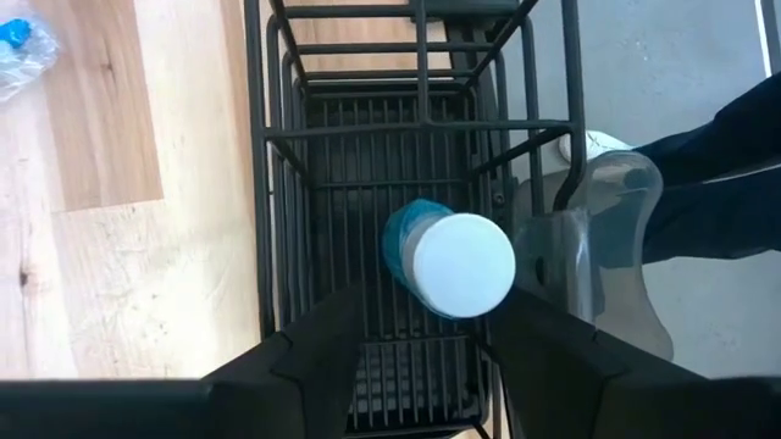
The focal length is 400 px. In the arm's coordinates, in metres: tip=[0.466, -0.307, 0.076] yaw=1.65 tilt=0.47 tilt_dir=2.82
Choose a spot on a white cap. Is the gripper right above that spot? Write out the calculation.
White cap: pixel (450, 264)
Spot straight below the gripper: (429, 292)
Offset right in the picture ≈ -0.003 m
Offset up in the picture ≈ 0.008 m
Picture right, in the arm's axes = (cos(yaw), sin(yaw)) = (cos(1.65), sin(1.65)) = (-0.079, 0.997)
Picture up, in the arm's axes = (-sin(yaw), cos(yaw)) = (-0.997, -0.079)
Move = offset right * picture right + offset up * picture up = -0.003 * (-0.079, 0.997) + 0.008 * (-0.997, -0.079) = (-0.008, -0.004) m
New position = tip + move = (0.466, -0.307) + (-0.008, -0.004) = (0.458, -0.311) m
Distance to move = sqrt((-0.008)^2 + (-0.004)^2) = 0.009 m
Lined up (within 0.02 m)? 0.009 < 0.02, so yes
